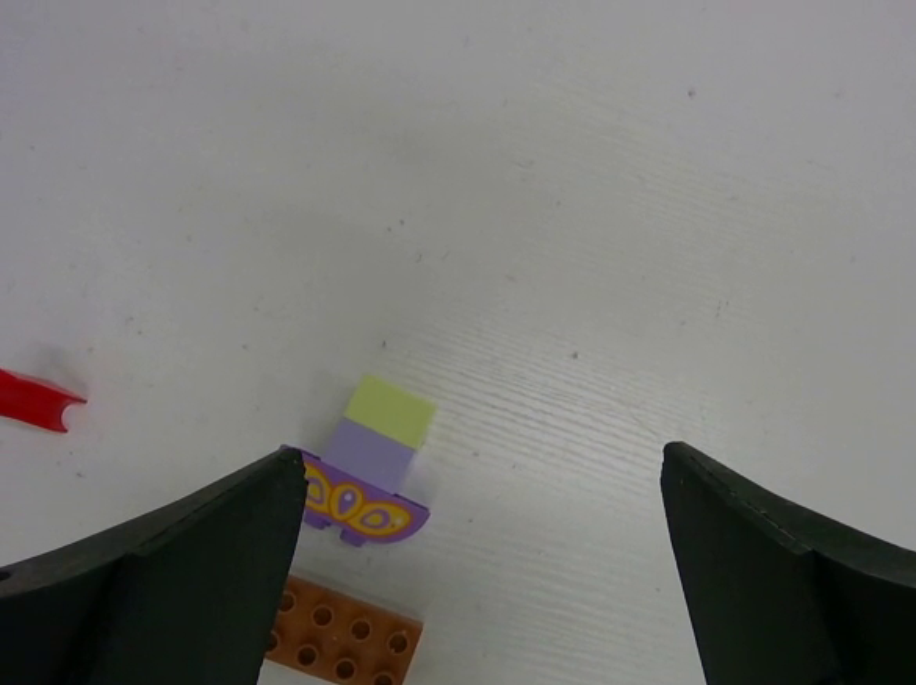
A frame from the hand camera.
If paint floods the photo upward from the bottom, does the green brick at pixel (384, 407) stay clear of it longer than the orange-brown lego at pixel (332, 637)? yes
Relative to the gripper in the camera image, which side does the green brick at pixel (384, 407) occupy, left or right? left
